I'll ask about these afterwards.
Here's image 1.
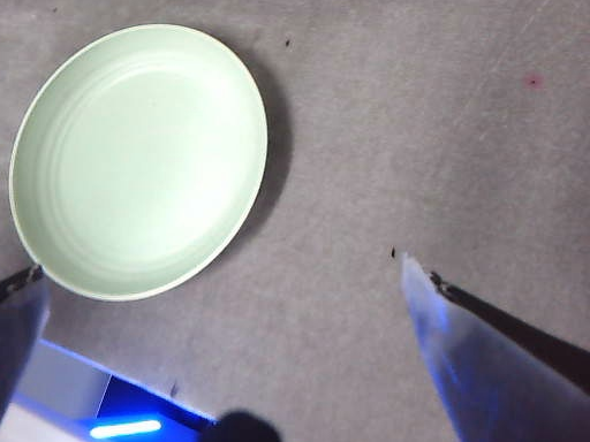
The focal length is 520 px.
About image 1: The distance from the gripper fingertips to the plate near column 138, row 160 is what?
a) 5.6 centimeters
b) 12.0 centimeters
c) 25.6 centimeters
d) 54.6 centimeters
c) 25.6 centimeters
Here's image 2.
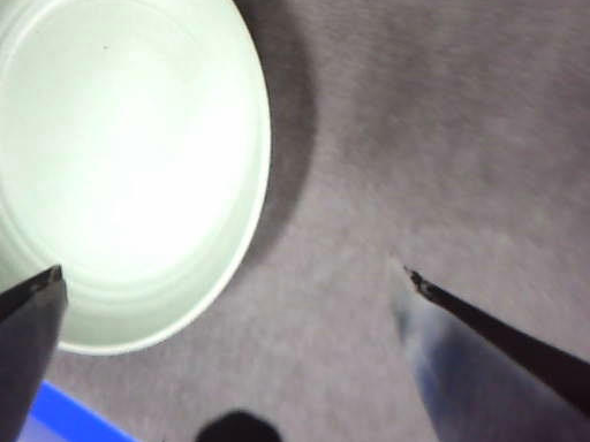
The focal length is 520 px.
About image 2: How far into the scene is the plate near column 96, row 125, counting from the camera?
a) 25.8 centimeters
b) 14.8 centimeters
a) 25.8 centimeters
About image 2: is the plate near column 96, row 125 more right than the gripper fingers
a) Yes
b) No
b) No
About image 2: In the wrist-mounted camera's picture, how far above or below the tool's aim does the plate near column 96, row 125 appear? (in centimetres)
0.4 centimeters up.
